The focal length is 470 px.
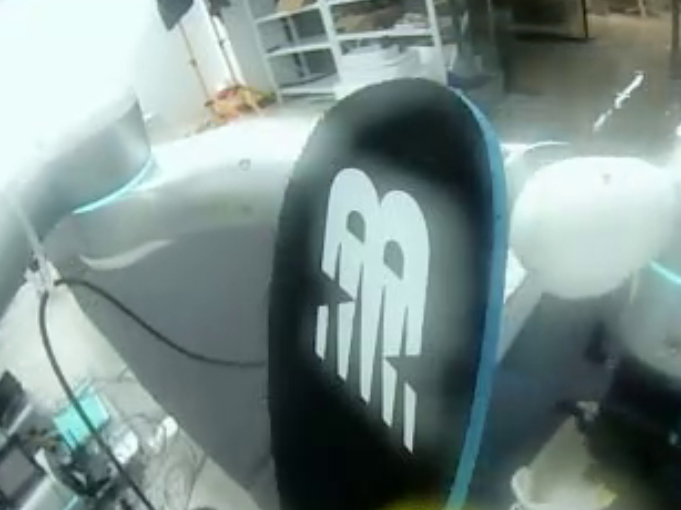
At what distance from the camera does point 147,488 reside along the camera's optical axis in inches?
63.74

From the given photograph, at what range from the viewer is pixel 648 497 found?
0.425 meters

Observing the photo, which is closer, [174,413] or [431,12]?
[174,413]

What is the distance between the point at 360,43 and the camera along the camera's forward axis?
13.123 feet

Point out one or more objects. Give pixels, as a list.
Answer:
- black insole (389, 307)

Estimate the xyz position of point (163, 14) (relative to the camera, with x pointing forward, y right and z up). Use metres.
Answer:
(4.048, -1.871, 2.457)

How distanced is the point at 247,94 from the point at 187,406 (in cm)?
481.8

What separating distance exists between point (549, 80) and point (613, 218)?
4149mm

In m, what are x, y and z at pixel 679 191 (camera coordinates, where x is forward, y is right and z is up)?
(0.247, 0.215, 0.052)

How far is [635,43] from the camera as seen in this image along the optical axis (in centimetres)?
428.0

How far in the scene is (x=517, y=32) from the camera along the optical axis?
5.016 m

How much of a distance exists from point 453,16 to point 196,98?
2.804m

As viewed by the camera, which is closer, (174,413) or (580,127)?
(174,413)

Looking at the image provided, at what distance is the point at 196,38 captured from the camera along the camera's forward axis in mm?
4446

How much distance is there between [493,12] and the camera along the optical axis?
3362 millimetres

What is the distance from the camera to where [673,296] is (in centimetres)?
26.7

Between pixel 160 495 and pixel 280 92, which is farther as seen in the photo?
pixel 280 92

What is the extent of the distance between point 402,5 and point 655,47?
9.875 feet
